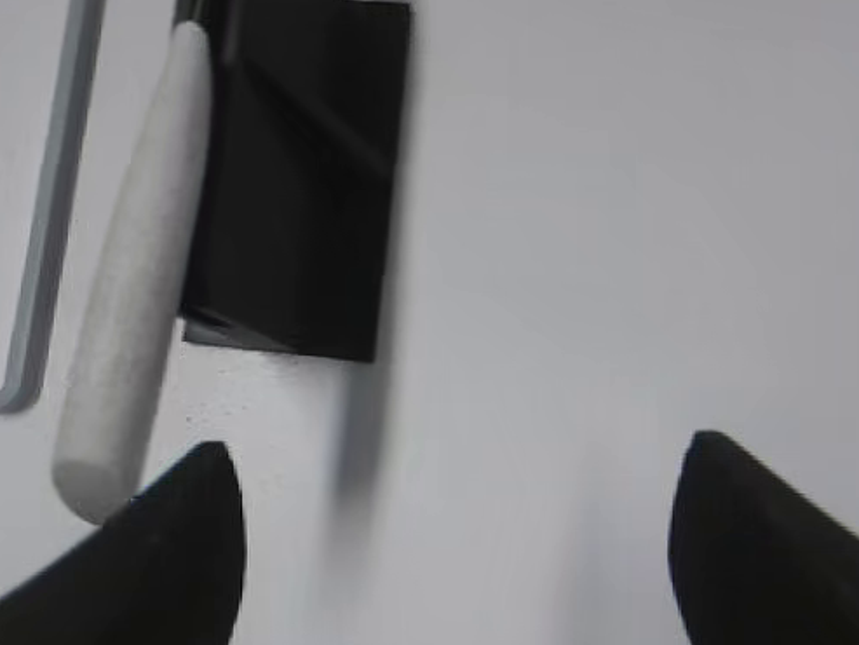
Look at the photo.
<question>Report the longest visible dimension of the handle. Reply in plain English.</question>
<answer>Along its longest axis, the handle measures 12.9 centimeters.</answer>
